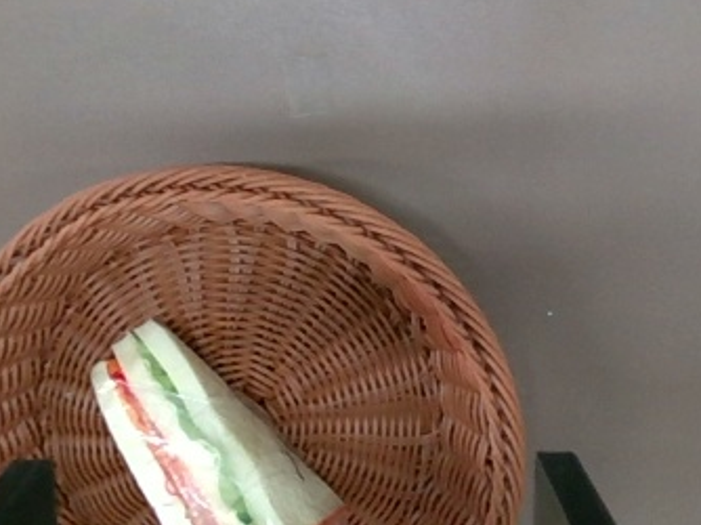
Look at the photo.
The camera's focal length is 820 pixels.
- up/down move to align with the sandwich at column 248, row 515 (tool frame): down by 5 in
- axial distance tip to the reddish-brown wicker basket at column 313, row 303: 10 in
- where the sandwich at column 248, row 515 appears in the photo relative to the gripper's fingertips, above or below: below
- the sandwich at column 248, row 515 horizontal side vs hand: left
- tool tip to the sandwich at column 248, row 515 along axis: 7 in
